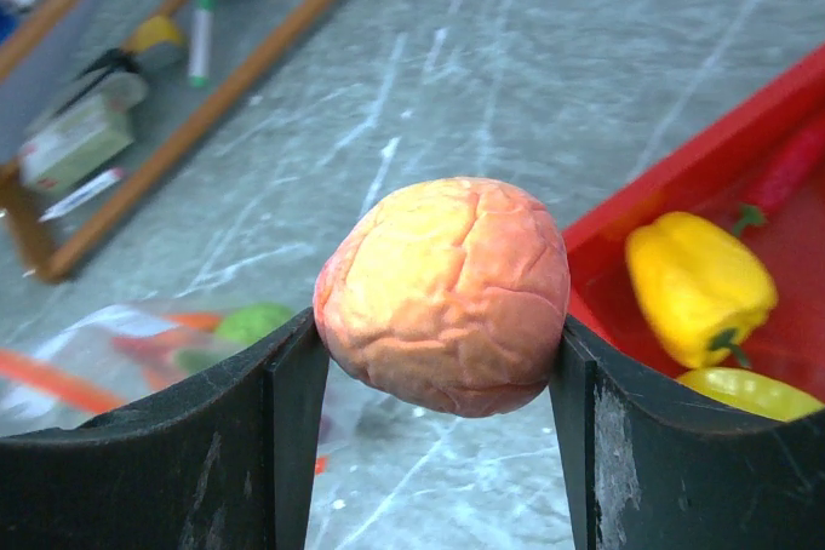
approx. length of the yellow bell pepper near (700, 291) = 10.0 cm
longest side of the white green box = 12.7 cm
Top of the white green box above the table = 5.5 cm
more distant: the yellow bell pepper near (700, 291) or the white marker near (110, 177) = the white marker
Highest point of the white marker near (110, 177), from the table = 2.9 cm
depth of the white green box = 53.6 cm
